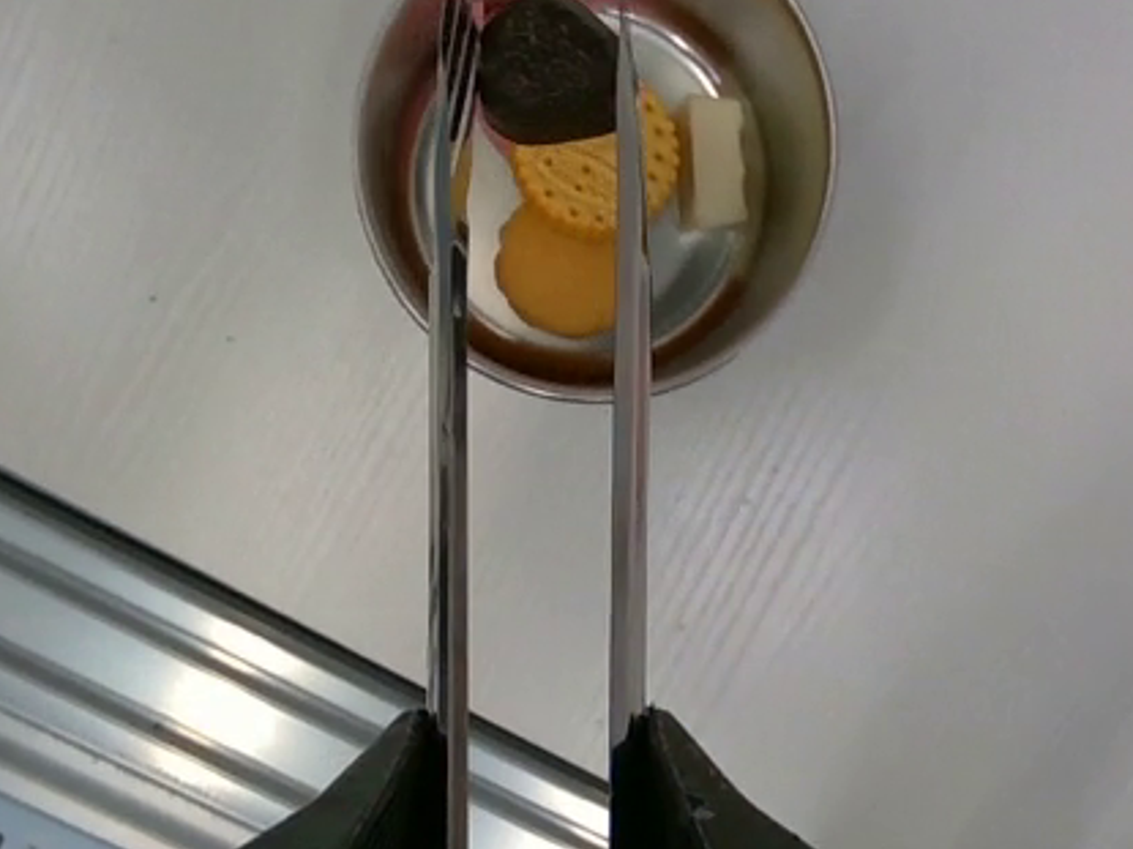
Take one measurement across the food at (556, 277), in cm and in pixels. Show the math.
Real size ≈ 2.7 cm
Opposite edges: (534, 326), (575, 237)
Size in pixels = sqrt((575 - 534)^2 + (326 - 237)^2) = 98 px
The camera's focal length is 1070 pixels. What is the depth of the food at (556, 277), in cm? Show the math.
Depth = focal length * real size / size in pixels = 1070 * 2.7 / 98 = 29.5 cm
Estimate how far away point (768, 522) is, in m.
0.342
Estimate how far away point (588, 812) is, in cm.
36.6
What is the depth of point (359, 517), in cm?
33.9
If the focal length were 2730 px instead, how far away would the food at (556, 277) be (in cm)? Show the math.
Depth = focal length * real size / size in pixels = 2730 * 2.7 / 98 = 75.2 cm
